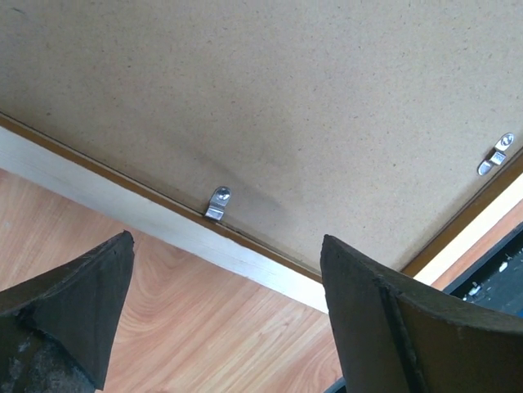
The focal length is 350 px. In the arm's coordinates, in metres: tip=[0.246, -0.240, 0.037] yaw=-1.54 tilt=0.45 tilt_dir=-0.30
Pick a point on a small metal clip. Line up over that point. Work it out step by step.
Small metal clip: pixel (223, 192)
Spot straight below the gripper: (218, 215)
Error right in the image ≈ 0.003 m
Error up in the image ≈ 0.011 m
Image right, in the arm's axes = (cos(yaw), sin(yaw)) = (cos(-1.54), sin(-1.54)) = (0.031, -1.000)
Image up, in the arm's axes = (-sin(yaw), cos(yaw)) = (1.000, 0.031)
Move = error right * image right + error up * image up = 0.003 * (0.031, -1.000) + 0.011 * (1.000, 0.031) = (0.011, -0.003) m
Goal = tip + move = (0.246, -0.240) + (0.011, -0.003) = (0.257, -0.243) m
Length of the move = sqrt(0.011^2 + (-0.003)^2) = 0.011 m
Already lined up (within 0.02 m)? 0.011 < 0.02, so yes
